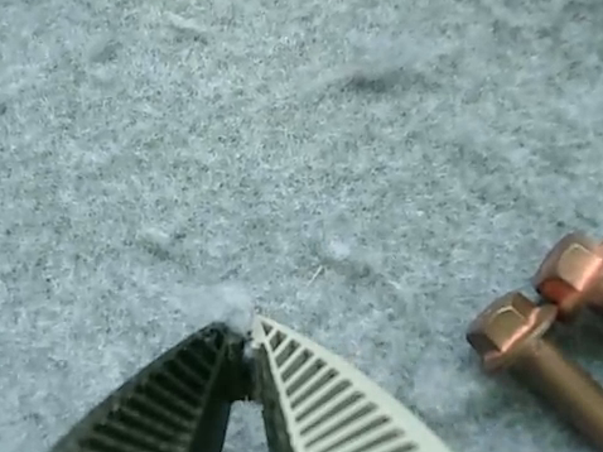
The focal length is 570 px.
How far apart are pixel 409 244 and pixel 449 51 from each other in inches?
1.97

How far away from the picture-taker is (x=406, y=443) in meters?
0.087

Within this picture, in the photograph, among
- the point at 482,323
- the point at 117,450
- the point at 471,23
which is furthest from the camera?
the point at 471,23

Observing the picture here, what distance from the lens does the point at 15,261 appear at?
0.164m

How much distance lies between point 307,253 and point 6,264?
0.090 m

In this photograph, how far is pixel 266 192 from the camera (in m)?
0.151

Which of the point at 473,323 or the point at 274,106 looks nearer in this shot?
the point at 473,323

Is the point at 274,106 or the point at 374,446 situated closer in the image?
the point at 374,446

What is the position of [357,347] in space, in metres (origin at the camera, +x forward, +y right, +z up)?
(0.139, 0.014, -0.030)

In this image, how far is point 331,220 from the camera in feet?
0.478

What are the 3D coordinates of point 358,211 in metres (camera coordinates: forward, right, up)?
(0.145, 0.015, 0.004)

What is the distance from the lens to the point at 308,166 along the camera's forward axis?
0.491 feet

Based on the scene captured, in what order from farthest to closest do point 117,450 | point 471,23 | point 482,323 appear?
1. point 471,23
2. point 482,323
3. point 117,450

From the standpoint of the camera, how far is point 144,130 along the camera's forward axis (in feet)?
0.532

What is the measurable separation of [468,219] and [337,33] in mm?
60

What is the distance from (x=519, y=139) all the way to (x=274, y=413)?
0.285 ft

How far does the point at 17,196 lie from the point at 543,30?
0.151 metres

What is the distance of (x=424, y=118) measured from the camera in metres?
0.145

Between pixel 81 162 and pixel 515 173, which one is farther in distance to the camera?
pixel 81 162

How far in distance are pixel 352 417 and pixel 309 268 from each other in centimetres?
5.6

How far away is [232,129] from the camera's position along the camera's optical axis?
156 mm

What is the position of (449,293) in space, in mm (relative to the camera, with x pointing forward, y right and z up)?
(137, 35, -16)

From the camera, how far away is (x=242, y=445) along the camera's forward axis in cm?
14.2
